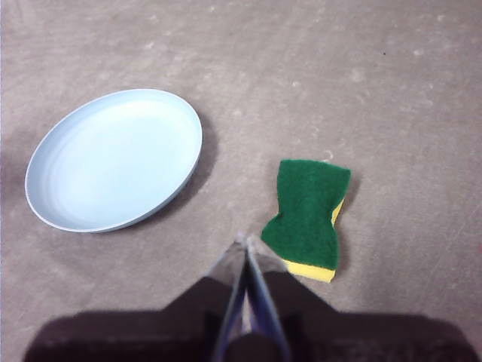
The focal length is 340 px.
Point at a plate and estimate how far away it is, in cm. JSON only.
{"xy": [116, 160], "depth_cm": 39.8}
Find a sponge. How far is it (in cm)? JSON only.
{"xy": [300, 234], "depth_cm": 28.2}
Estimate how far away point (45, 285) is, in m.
0.326
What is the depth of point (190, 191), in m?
0.365
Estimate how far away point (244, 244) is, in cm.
12.3
